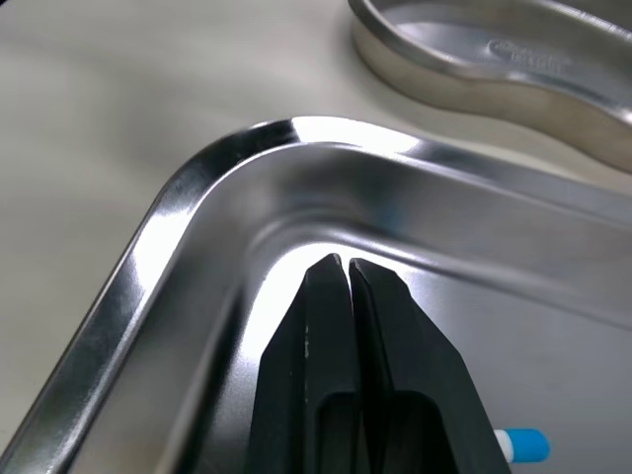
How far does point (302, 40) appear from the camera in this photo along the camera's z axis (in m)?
0.174

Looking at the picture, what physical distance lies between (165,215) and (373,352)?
61mm

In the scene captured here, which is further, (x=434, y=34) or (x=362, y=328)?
(x=434, y=34)

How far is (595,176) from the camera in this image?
0.152 meters

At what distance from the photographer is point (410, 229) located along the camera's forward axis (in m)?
0.120

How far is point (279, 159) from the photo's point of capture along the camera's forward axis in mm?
108

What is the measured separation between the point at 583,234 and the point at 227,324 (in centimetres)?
10.4

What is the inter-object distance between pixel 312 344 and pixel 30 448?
0.182ft

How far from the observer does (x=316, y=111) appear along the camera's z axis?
6.03 inches

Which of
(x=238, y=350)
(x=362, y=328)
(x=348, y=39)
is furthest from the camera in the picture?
(x=348, y=39)

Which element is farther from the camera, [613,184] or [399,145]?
[613,184]

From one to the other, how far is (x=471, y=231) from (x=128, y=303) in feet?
0.312

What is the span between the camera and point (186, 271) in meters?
0.093

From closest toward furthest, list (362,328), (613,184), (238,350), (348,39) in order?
(362,328) → (238,350) → (613,184) → (348,39)

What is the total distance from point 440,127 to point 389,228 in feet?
0.202

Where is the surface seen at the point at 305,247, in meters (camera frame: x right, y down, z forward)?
(-0.003, 0.003, 0.119)

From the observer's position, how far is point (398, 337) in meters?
0.065

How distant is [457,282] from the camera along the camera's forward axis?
0.121 metres

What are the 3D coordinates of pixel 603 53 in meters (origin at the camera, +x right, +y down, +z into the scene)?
(0.146, -0.094, 0.193)

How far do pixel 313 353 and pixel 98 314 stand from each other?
0.164 feet

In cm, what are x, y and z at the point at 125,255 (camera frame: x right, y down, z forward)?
(-4.4, 0.4, 8.9)

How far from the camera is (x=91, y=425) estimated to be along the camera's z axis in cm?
7.3

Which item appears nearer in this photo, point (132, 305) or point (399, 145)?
point (132, 305)
